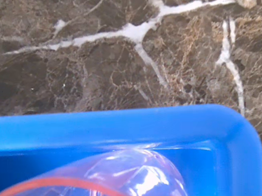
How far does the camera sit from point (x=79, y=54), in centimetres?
about 22.0 centimetres
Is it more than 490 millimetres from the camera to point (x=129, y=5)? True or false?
false
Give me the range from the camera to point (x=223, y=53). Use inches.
about 7.4 inches
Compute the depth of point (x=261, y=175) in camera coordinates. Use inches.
about 3.3 inches
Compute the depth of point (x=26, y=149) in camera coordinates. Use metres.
about 0.109 metres
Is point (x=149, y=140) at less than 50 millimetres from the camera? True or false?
false
